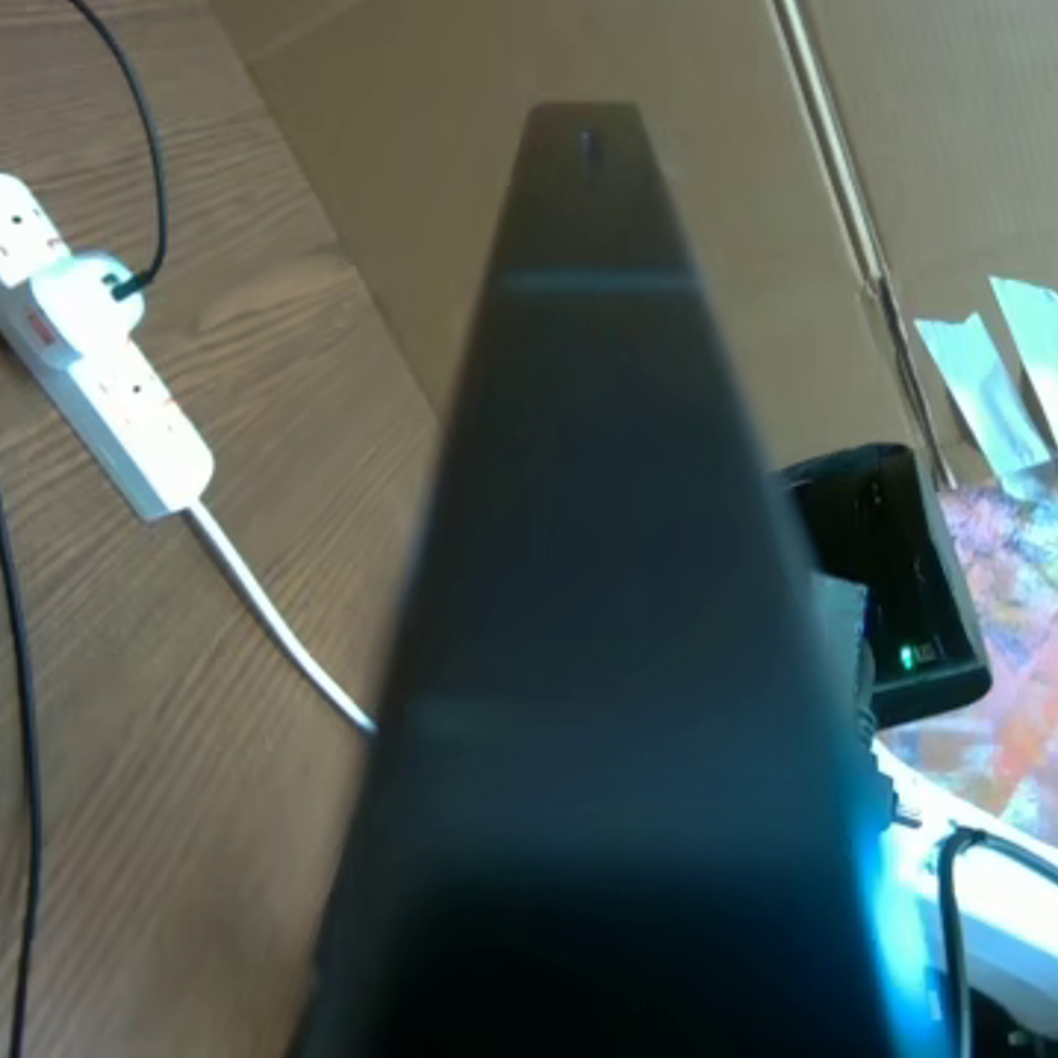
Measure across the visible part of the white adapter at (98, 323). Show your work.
Physical size ≈ 6.9 cm
Edge pixels: (34, 372), (135, 296)
Size in pixels = √((135 - 34)² + (372 - 296)²) = 126 px
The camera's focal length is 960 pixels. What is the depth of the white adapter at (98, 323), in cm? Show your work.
Depth = focal length · physical size / size in pixels = 960 · 6.9 / 126 = 52.6 cm
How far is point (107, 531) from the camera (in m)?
0.550
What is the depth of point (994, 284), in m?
0.820
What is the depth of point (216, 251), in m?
0.718
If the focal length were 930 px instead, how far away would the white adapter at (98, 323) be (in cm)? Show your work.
Depth = focal length · physical size / size in pixels = 930 · 6.9 / 126 = 50.9 cm
